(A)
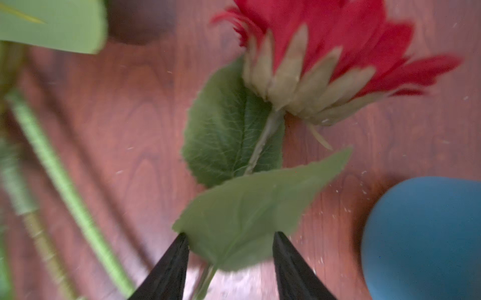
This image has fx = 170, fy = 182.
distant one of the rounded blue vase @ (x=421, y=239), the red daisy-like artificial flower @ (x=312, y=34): the rounded blue vase
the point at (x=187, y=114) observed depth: 119 mm
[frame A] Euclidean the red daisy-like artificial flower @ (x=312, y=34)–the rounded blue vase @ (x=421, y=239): 110 mm
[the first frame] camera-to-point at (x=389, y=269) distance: 95 mm
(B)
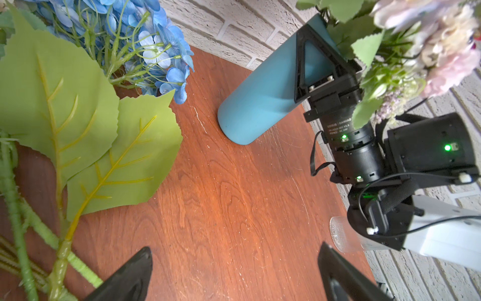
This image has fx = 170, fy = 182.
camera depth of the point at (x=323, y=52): 201 mm
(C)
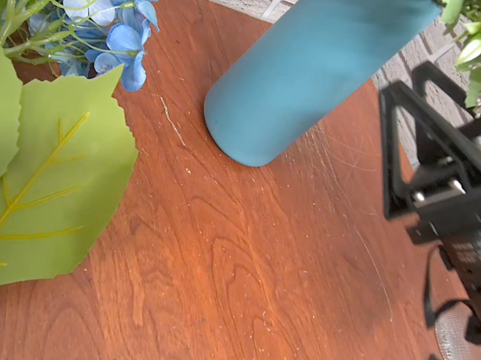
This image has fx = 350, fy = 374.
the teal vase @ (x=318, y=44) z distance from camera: 266 mm
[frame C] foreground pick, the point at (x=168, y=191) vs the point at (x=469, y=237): the point at (x=469, y=237)
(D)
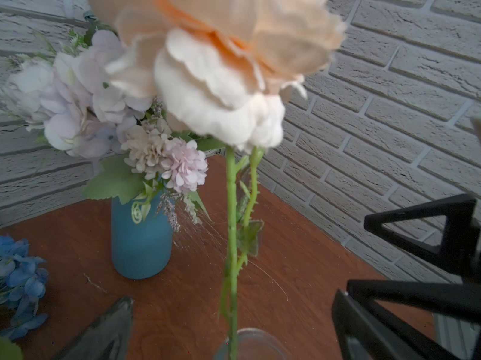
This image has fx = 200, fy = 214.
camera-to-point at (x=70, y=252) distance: 336 mm
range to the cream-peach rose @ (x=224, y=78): 54 mm
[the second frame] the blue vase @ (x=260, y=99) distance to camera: 268 mm
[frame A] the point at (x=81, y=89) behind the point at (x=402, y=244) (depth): 24 mm
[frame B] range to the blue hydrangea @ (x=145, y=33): 215 mm
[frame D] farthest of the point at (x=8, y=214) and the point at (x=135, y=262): the point at (x=8, y=214)
